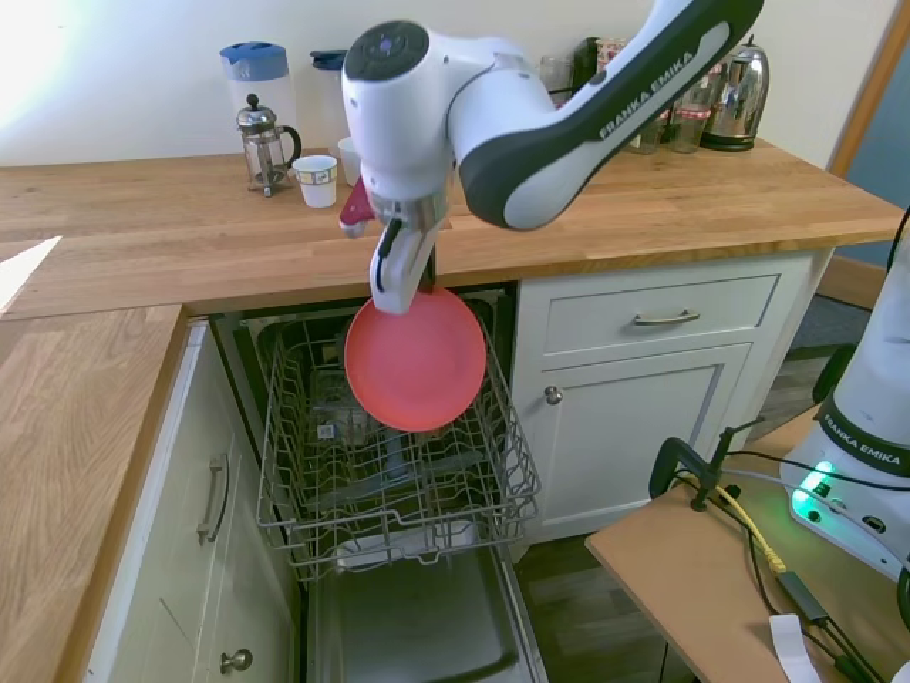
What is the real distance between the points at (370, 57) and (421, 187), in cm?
11.9
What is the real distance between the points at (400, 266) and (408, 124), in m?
0.15
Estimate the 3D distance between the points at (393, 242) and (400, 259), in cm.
1.8
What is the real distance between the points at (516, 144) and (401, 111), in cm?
9.4
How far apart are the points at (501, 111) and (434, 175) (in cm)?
9.8
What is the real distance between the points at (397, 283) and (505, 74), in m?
0.21
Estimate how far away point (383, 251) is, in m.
0.54
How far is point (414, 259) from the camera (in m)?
0.60
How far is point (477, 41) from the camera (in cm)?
47.5
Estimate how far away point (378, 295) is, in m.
0.58
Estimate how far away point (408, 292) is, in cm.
60.5
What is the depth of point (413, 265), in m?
0.60
